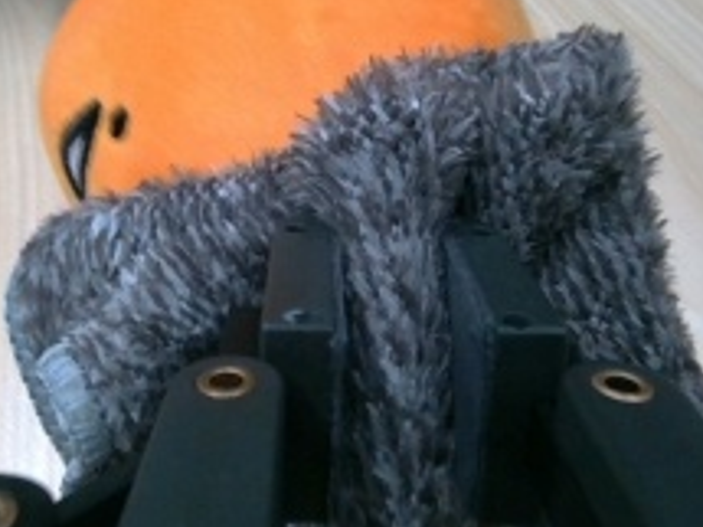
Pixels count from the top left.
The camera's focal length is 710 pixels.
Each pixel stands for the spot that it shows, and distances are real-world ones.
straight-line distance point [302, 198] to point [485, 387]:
3.4 centimetres
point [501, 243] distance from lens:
8.4 centimetres
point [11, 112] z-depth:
26.4 centimetres
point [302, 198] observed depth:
9.0 centimetres
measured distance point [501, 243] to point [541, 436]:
2.2 centimetres
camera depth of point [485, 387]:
7.1 centimetres
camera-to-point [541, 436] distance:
7.2 centimetres
